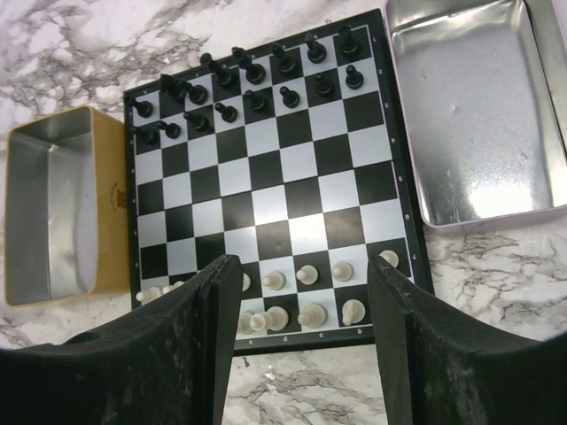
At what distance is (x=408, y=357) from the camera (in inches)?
3.06

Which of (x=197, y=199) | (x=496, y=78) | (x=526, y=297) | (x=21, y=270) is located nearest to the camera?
(x=526, y=297)

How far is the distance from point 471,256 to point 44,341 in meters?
0.445

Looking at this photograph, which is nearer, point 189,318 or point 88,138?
point 189,318

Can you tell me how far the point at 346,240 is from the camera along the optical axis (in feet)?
1.023

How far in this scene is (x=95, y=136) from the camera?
0.388 metres

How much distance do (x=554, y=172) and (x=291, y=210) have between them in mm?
208

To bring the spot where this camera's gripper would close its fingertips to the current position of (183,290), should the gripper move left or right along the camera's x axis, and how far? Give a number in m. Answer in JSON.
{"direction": "left", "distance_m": 0.035}

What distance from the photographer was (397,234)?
11.71 inches

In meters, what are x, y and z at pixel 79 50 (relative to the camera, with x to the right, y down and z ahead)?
(-0.248, -0.199, 0.490)

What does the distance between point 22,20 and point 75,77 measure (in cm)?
14.3

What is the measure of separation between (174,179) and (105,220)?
0.075 metres

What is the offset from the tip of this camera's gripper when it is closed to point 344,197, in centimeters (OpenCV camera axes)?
(4.3, -3.2, 16.9)

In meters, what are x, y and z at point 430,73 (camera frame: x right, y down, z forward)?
(0.126, -0.119, 0.320)

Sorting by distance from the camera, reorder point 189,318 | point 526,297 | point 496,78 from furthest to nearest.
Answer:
point 496,78
point 526,297
point 189,318

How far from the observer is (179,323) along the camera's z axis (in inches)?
3.38

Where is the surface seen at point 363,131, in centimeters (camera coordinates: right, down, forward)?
(6.8, -6.8, 32.0)

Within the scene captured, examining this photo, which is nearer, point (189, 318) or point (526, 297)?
point (189, 318)

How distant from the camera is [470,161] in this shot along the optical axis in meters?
0.296

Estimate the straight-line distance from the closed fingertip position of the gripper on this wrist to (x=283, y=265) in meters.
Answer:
0.182

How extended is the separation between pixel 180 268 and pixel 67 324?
163 millimetres

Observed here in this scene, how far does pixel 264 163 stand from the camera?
1.149 feet

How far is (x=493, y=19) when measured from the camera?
0.307m

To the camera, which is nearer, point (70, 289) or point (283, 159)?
point (283, 159)

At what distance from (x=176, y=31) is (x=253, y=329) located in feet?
1.092

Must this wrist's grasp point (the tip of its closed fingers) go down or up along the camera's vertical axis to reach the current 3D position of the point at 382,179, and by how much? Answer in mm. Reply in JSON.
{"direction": "up", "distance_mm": 47}

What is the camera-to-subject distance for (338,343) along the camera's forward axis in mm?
301
